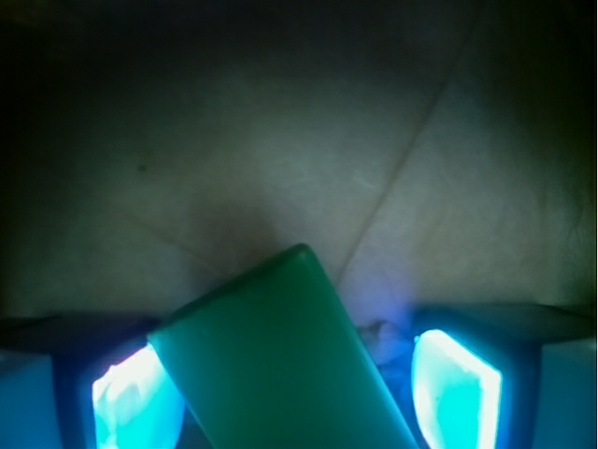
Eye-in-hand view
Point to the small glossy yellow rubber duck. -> I can't find the small glossy yellow rubber duck in this picture.
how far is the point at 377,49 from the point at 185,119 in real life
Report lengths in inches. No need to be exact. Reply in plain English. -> Around 2 inches, point to point.
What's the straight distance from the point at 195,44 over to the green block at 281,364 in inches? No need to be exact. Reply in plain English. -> approx 3 inches
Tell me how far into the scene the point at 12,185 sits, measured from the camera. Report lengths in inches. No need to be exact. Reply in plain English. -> I'd estimate 3 inches.
